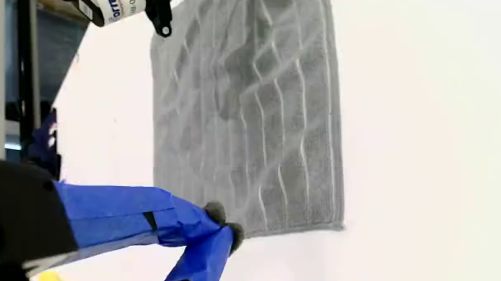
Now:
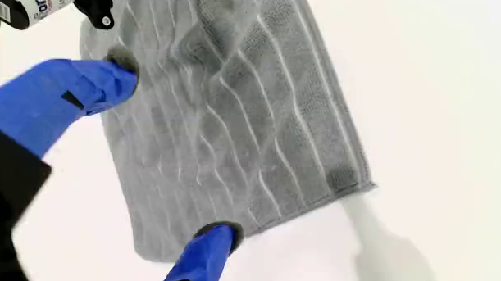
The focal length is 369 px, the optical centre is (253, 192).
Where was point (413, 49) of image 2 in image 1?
[403, 124]
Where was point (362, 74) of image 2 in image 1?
[360, 132]
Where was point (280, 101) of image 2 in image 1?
[292, 133]
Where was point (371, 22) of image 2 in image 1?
[378, 91]
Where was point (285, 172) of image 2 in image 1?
[279, 194]
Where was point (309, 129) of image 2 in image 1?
[307, 164]
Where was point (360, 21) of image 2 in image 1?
[370, 87]
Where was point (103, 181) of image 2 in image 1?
[140, 154]
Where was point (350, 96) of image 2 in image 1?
[346, 146]
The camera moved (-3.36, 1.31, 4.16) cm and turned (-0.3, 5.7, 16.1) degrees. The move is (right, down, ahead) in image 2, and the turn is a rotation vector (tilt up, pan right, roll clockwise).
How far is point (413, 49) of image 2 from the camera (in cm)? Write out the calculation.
Match in image 1: (403, 124)
Lens distortion: small
Without the rotation = (403, 124) rotated by (0.3, -5.7, -16.1) degrees = (338, 91)
Shift in x = 338 - 413 = -75 px
Pixels from centre = 338 - 253 = 85 px
Depth = (focal length * move right - pixels from centre * move ahead) / shift = (369 * (-3.36) - 85 * 4.16) / (-75) = (-1239.84 - 353.6) / (-75) = -1593.44 / (-75) = 21.2 cm
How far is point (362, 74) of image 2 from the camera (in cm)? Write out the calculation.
Match in image 1: (360, 132)
Lens distortion: small
Without the rotation = (360, 132) rotated by (0.3, -5.7, -16.1) degrees = (301, 110)
Shift in x = 301 - 362 = -61 px
Pixels from centre = 301 - 253 = 48 px
Depth = (focal length * move right - pixels from centre * move ahead) / shift = (369 * (-3.36) - 48 * 4.16) / (-61) = (-1239.84 - 199.68) / (-61) = -1439.52 / (-61) = 23.6 cm
